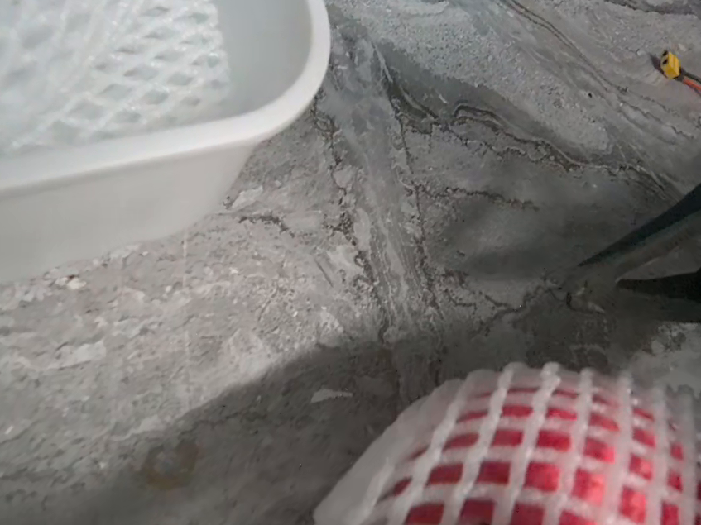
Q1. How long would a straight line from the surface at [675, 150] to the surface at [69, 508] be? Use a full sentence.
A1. The distance from the surface at [675, 150] to the surface at [69, 508] is 39.4 centimetres.

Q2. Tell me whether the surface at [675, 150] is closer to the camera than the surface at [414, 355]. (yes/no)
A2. no

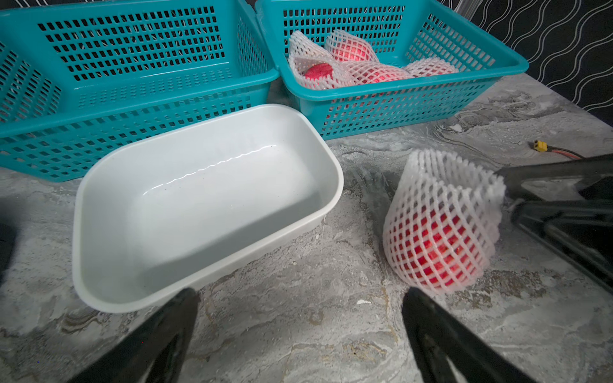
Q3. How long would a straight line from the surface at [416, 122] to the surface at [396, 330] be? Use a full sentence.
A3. The distance from the surface at [416, 122] to the surface at [396, 330] is 29.7 centimetres.

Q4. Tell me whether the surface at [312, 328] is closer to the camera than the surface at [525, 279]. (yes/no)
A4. yes

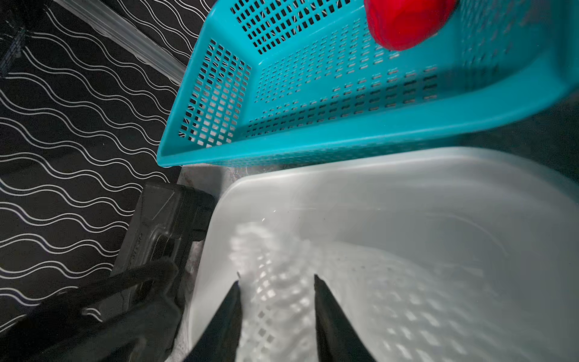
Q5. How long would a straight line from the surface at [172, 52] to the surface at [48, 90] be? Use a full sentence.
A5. The distance from the surface at [172, 52] to the surface at [48, 90] is 23.8 centimetres.

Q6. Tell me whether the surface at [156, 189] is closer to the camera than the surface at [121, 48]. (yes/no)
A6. yes

